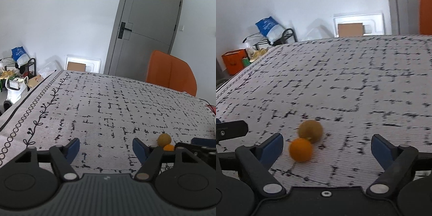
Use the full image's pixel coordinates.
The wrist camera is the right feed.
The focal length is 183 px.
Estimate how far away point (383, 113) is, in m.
0.210
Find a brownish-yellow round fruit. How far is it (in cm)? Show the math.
Location: (310, 130)
Endpoints: (299, 125), (322, 135)
Size in the image = √((322 − 299)² + (135 − 125)²) = 25 px
True size ≈ 2.8 cm
Distance = focal length × true size / size in the image = 183 × 2.8 / 25 = 20.5 cm
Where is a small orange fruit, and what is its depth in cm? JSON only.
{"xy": [301, 149], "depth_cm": 17.2}
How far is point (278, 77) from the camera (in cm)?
34.8
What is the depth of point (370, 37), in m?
0.426
